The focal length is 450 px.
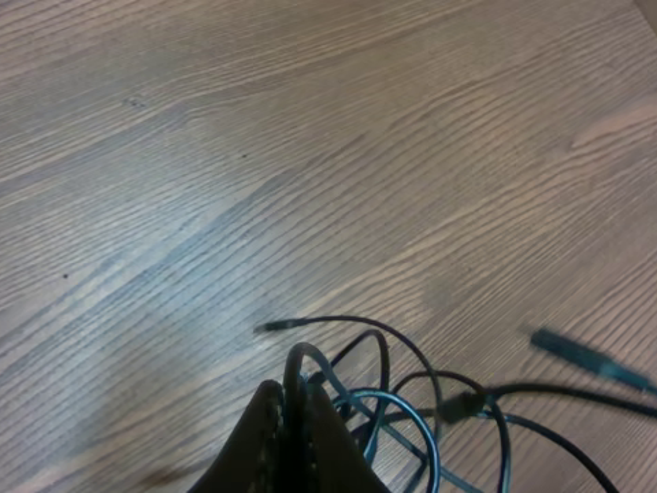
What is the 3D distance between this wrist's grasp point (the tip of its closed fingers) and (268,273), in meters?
0.30

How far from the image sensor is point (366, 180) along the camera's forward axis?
45.0 centimetres

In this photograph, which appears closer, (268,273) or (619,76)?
(268,273)

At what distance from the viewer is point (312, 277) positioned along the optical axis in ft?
1.34

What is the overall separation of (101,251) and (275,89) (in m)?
0.23

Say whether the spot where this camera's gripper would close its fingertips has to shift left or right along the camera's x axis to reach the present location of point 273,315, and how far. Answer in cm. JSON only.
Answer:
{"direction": "left", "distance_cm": 4.2}

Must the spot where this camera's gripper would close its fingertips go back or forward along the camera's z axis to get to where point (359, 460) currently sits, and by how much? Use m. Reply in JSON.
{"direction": "back", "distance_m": 0.032}

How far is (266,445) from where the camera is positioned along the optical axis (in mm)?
66

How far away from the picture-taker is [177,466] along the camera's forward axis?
0.34 meters

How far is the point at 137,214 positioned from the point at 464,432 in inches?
14.12

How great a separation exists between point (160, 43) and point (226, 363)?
0.991 feet

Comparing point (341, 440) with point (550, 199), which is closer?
point (341, 440)

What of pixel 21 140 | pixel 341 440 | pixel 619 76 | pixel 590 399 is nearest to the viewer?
pixel 341 440

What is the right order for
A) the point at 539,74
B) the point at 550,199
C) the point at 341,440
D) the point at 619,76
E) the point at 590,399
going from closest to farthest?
the point at 341,440, the point at 590,399, the point at 550,199, the point at 539,74, the point at 619,76

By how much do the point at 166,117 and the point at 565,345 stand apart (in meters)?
0.47

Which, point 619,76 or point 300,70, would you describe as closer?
point 300,70

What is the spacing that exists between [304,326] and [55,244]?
0.715 ft

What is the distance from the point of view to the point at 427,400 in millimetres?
421

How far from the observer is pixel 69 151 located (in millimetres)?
361

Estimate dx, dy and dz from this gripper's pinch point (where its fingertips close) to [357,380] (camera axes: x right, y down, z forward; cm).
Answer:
(3.3, 8.6, 30.8)

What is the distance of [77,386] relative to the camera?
1.073 feet

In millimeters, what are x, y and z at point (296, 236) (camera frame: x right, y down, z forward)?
(-30, -9, 412)

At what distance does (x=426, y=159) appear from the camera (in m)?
0.48

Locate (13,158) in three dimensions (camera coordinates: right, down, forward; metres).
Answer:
(-0.258, -0.072, 0.345)

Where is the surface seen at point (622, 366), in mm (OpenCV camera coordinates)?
(320, 131, 506)

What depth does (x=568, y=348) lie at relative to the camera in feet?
1.60

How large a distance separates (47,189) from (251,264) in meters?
0.18
